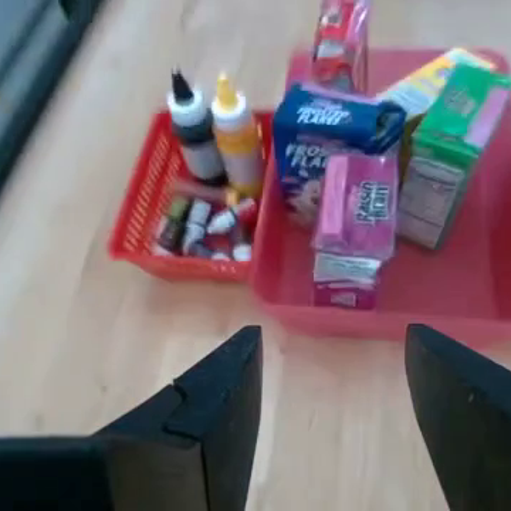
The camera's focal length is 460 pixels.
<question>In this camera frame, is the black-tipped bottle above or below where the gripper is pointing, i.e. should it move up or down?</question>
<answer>up</answer>
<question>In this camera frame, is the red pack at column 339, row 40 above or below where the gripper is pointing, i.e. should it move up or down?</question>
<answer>up</answer>
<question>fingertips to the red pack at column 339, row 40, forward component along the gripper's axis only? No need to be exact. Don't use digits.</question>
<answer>twenty-six centimetres</answer>
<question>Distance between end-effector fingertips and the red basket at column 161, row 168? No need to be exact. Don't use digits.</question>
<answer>thirty-four centimetres</answer>
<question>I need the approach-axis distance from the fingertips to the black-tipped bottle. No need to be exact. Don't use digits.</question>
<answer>twenty-seven centimetres</answer>
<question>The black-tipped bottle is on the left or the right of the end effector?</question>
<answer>left</answer>
